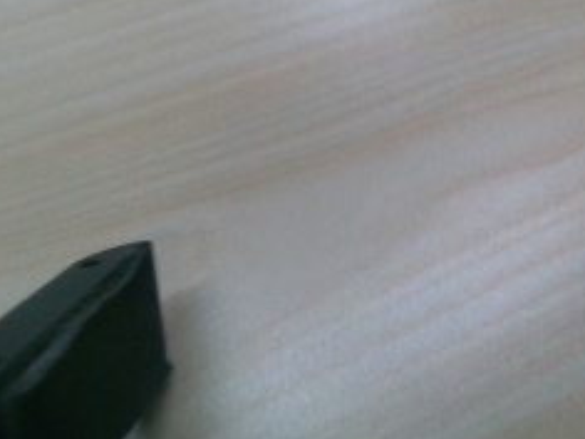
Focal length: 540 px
**Where in the image can you see the table? Answer in JSON.**
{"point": [350, 130]}

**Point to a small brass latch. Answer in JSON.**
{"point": null}

